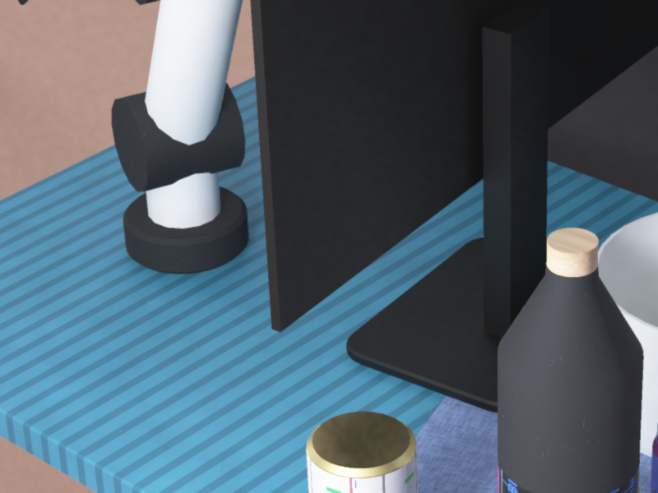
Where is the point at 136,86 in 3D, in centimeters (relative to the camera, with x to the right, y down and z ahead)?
(-38.0, -31.5, 416.7)

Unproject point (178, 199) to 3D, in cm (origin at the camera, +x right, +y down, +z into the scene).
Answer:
(-12.9, -4.1, 181.5)

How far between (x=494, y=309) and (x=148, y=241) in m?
0.319

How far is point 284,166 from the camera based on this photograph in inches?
55.63

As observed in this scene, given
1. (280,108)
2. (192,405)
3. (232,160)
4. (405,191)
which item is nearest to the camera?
(280,108)

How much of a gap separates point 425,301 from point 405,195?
0.219 m

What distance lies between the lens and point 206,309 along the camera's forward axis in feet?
5.839

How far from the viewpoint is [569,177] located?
195.3 centimetres

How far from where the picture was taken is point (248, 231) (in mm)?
1891

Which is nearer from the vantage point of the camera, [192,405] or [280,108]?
[280,108]

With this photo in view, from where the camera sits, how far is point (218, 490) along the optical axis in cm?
156.1

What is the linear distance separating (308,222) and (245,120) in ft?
2.088

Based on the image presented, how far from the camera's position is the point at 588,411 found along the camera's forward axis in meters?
1.248

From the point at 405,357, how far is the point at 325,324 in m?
0.096

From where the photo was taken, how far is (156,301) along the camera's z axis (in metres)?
1.794

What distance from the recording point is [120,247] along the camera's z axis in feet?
6.151

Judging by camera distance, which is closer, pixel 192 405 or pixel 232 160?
pixel 192 405
